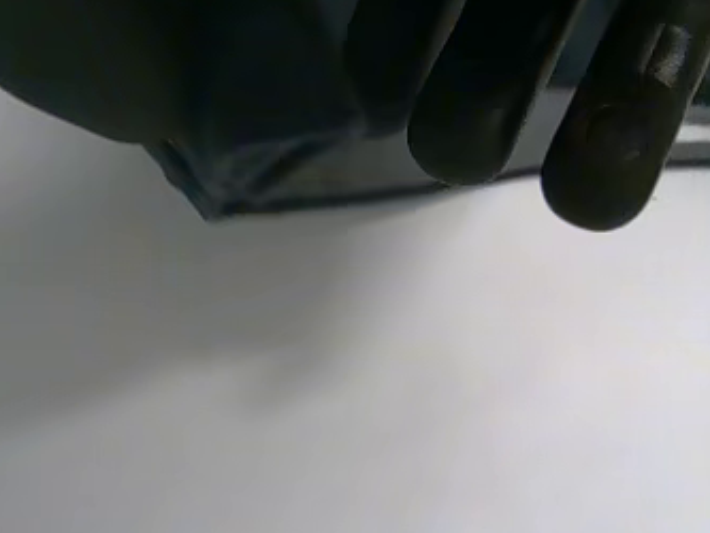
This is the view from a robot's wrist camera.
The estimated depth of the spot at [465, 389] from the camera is 23.0 cm.
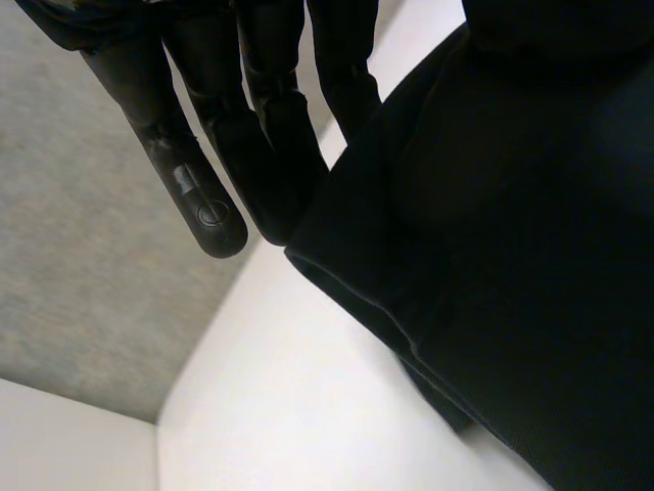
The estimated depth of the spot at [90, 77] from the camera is 58.9 cm.
